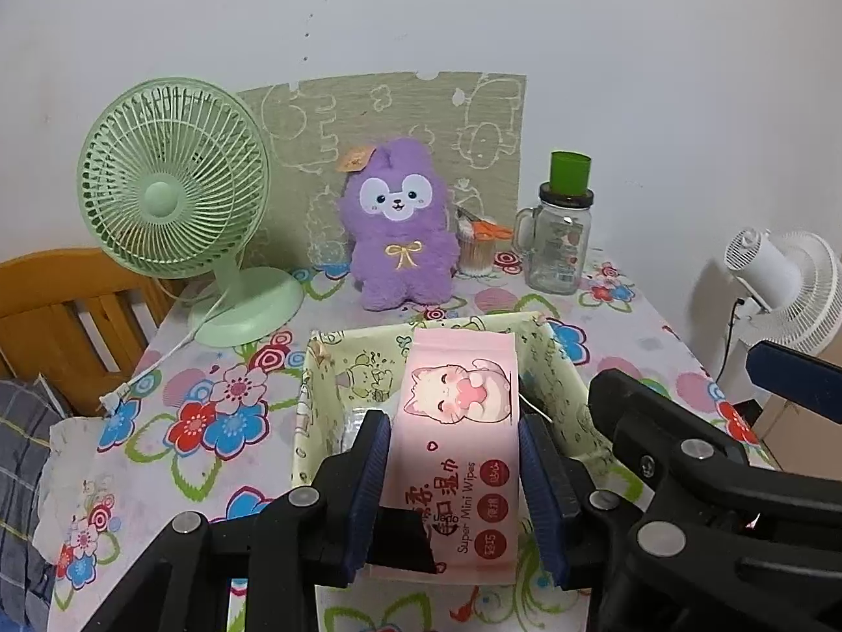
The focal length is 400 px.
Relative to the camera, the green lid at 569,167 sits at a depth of 45.1 cm.
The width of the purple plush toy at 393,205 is 12.4 cm.
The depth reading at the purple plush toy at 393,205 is 47.7 cm.
